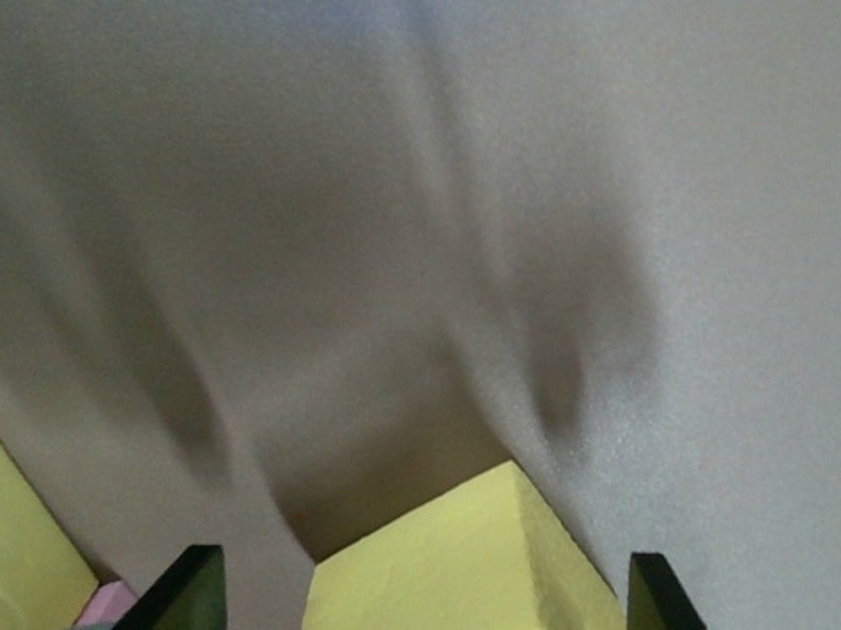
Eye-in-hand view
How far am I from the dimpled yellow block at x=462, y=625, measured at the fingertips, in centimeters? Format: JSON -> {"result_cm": 3.5}
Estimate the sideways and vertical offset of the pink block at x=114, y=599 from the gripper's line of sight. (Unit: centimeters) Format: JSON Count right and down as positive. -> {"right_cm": -8.5, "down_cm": 1.2}
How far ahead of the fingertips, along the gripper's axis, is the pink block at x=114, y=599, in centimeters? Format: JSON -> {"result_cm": 1.7}
